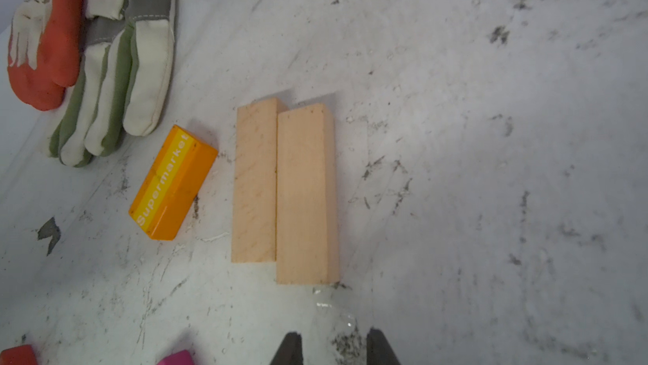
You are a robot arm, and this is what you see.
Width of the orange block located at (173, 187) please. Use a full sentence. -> In reality, the orange block located at (173, 187) is 3.0 cm wide.
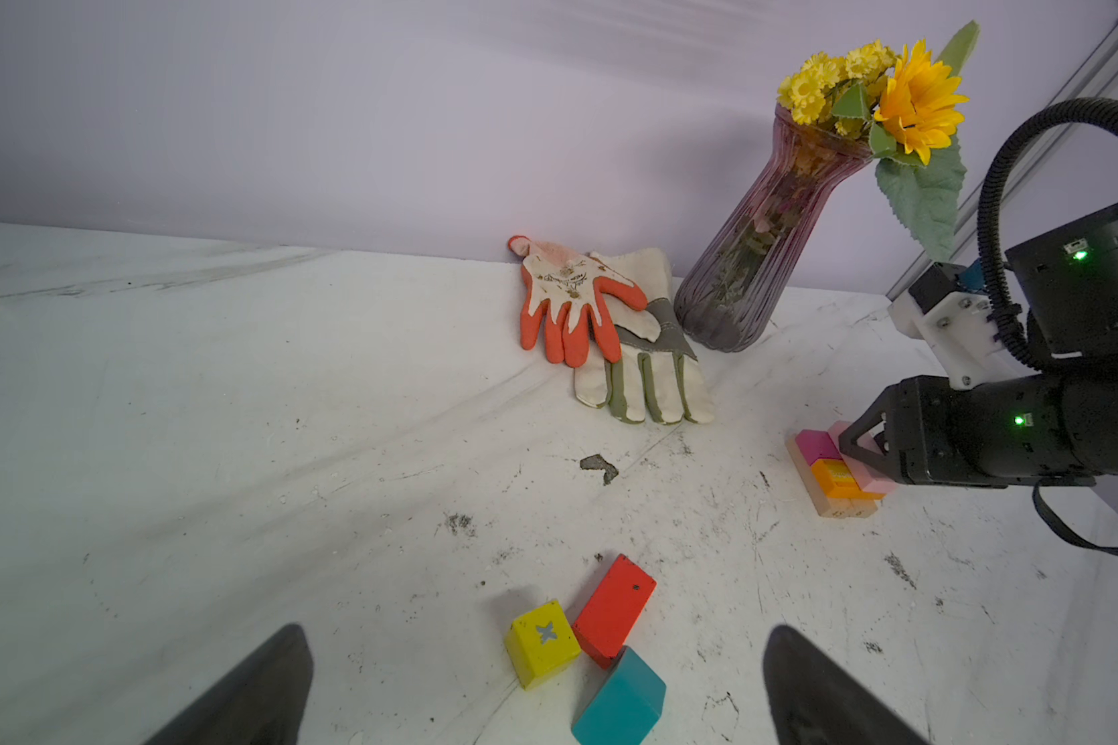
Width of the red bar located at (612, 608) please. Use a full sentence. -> In reality, the red bar located at (612, 608) is 3.0 cm wide.
